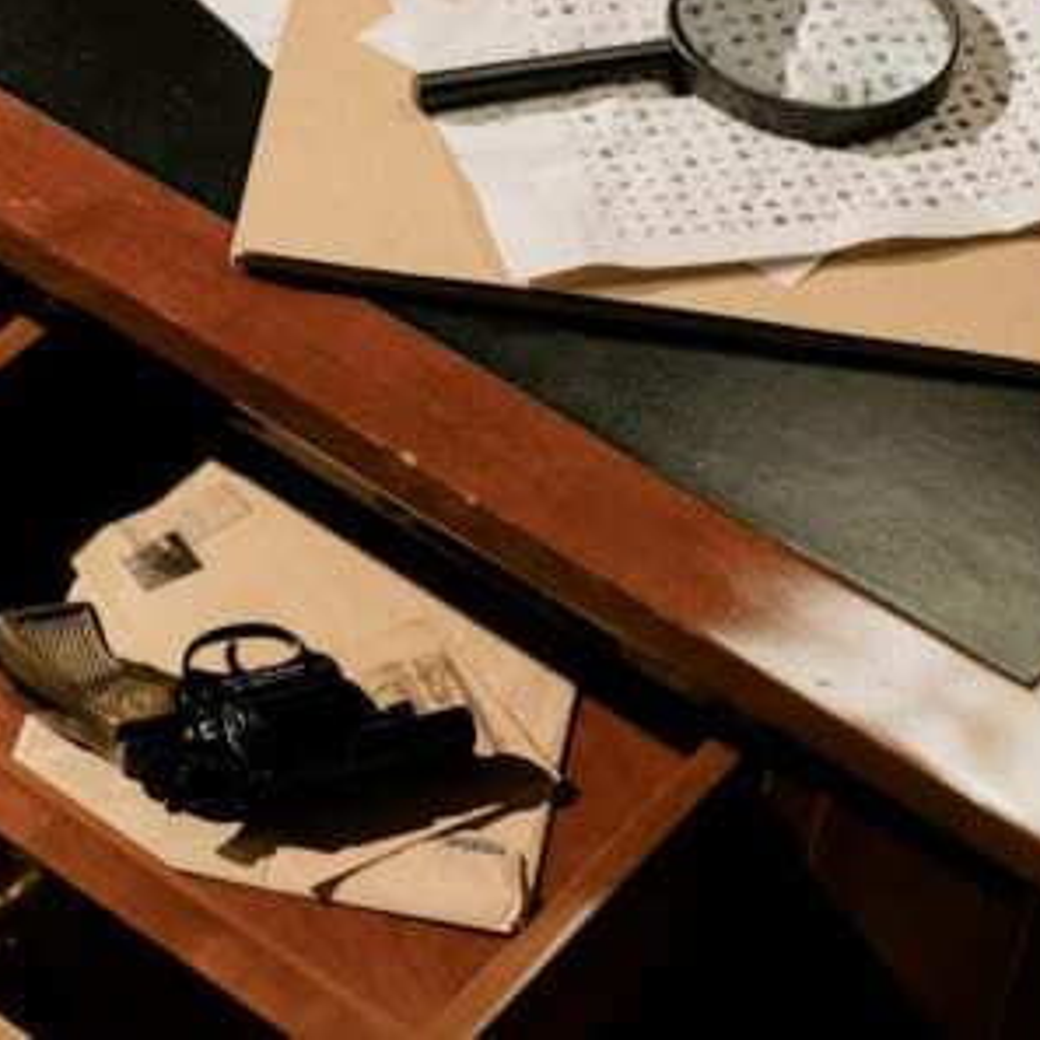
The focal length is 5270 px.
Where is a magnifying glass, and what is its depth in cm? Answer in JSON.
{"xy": [765, 40], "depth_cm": 156.5}
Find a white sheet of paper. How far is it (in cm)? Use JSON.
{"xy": [716, 159], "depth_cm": 153.5}
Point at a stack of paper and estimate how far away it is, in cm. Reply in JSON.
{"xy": [663, 148], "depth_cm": 154.0}
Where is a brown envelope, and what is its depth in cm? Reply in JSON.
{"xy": [432, 222], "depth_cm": 151.9}
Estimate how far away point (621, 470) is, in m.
1.458
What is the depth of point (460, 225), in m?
1.519
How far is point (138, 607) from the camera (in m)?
1.573
